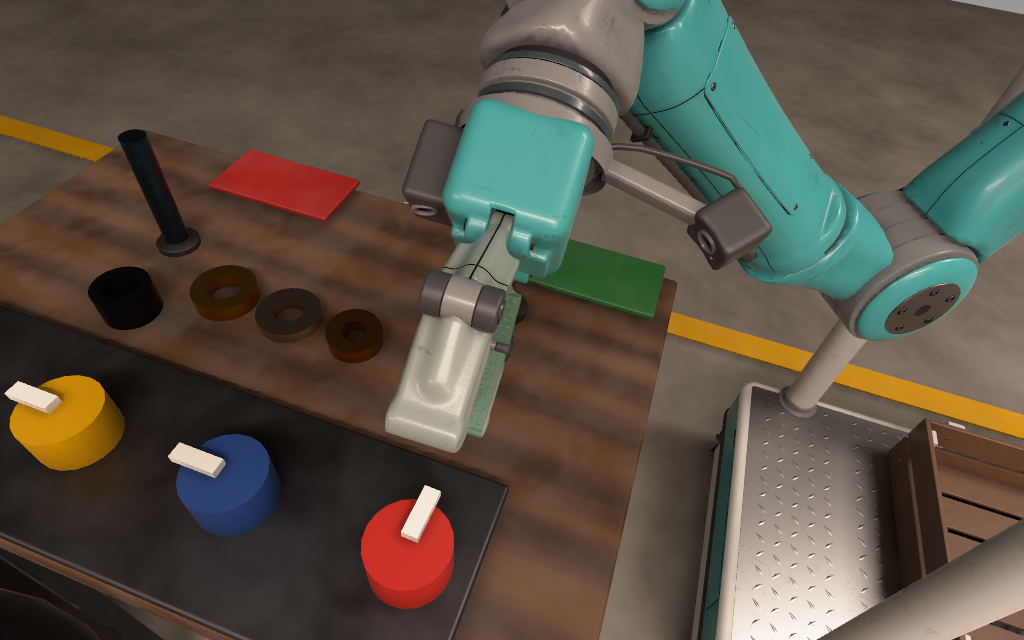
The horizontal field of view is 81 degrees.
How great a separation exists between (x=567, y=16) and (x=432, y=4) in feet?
10.258

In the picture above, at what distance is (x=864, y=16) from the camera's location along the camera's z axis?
3.329 meters

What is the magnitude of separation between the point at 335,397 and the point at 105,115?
88.57 inches

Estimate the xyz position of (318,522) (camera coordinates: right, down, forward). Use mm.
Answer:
(-121, 126, 373)

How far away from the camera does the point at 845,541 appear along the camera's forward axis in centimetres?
101.8

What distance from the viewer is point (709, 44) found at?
30.2cm

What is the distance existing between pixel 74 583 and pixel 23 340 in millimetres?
422

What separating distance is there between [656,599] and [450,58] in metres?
2.282

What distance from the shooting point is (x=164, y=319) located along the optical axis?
48.5cm

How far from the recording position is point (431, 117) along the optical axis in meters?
2.270

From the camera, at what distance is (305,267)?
1.763 feet

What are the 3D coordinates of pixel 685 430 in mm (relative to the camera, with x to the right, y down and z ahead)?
(413, 263, 1425)

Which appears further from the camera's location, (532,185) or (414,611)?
(414,611)

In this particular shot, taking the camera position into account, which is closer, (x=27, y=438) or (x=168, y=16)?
(x=27, y=438)

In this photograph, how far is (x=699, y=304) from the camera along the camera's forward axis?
1.713m

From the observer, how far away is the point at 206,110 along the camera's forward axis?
2182 mm

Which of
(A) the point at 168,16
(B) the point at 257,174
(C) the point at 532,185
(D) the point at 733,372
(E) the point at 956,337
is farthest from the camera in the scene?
(A) the point at 168,16

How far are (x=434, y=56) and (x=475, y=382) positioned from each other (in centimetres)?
269.8

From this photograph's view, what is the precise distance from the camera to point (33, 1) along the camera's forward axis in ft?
8.712

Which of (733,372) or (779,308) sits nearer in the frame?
(733,372)

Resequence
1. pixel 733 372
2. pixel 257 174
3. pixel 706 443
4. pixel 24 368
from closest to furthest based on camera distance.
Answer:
1. pixel 24 368
2. pixel 257 174
3. pixel 706 443
4. pixel 733 372

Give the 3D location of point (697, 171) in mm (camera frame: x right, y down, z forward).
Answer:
(113, -91, 365)

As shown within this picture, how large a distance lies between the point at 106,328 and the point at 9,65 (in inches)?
102.41
